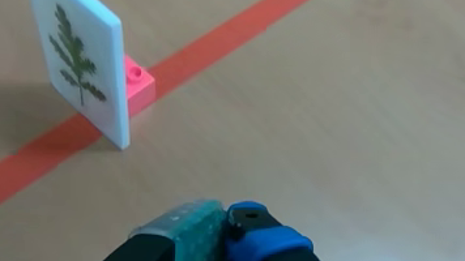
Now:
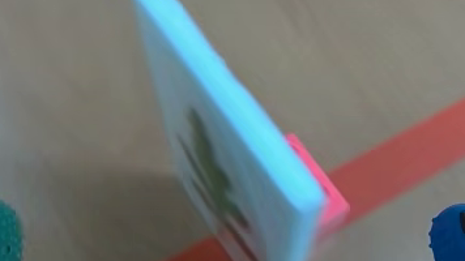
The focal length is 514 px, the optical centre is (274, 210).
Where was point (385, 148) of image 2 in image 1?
[178, 55]
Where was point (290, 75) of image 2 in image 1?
hidden
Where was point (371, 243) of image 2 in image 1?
[176, 106]
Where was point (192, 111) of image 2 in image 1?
[58, 7]
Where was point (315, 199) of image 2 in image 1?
[117, 21]
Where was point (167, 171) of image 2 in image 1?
[41, 79]
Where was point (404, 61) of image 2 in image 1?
[184, 6]
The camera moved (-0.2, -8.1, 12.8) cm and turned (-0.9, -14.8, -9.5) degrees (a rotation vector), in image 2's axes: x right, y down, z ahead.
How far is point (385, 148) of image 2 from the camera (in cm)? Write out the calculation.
Same point in image 1: (178, 55)
Lens distortion: small
Without the rotation = (178, 55) rotated by (0.9, 14.8, 9.5) degrees = (339, 45)
Shift in y = 45 - 148 = -103 px
Pixels from centre = 45 - 210 = -165 px
Depth = (focal length × move down - pixels from centre × move ahead) / shift = (514 × (-8.1) - (-165) × 12.8) / (-103) = (-4163.4 - (-2112)) / (-103) = -2051.4 / (-103) = 19.9 cm
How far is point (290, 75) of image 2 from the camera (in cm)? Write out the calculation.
Same point in image 1: hidden, so can't triangulate
Estimated depth ≈ 20.5 cm
